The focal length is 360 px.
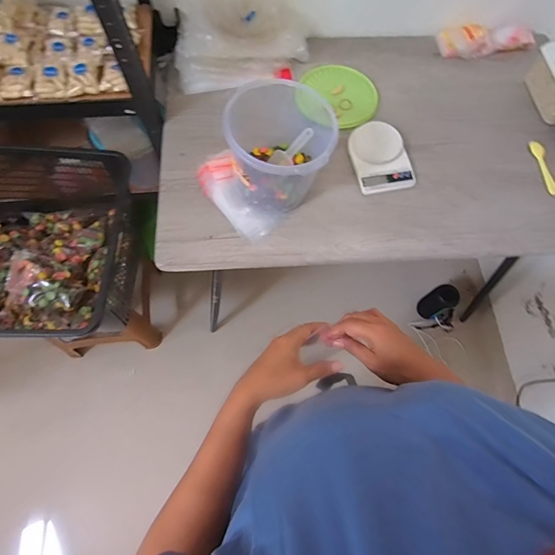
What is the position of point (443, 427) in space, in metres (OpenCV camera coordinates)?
(0.122, 0.111, 0.266)

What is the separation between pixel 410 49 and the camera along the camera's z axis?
3.443 ft

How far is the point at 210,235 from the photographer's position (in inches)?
31.02

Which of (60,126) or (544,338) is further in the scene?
(544,338)

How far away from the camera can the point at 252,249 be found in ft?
2.56

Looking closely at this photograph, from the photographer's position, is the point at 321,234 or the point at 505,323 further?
the point at 505,323

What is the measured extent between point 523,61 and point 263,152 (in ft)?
2.47

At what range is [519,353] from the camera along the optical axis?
1278 mm

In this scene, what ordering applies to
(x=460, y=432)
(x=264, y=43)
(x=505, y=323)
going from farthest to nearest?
1. (x=505, y=323)
2. (x=264, y=43)
3. (x=460, y=432)

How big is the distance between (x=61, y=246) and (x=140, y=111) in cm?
39.1

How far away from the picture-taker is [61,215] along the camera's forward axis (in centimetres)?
102.3

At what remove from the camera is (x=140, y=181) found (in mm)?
1030

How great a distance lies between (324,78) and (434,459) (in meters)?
0.94

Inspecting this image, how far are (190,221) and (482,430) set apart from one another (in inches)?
26.70

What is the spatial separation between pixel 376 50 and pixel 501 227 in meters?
0.63

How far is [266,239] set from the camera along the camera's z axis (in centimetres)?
78.6

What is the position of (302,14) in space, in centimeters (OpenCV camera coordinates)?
(6.0, -64.3, 88.2)

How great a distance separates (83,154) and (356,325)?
753 mm

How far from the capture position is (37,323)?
0.85 meters

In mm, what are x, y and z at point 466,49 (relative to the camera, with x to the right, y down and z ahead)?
(527, -634, 1005)

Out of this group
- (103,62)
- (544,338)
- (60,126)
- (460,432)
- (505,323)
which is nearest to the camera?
(460,432)

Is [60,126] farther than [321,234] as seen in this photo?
Yes

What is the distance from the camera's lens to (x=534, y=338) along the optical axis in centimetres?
121.3
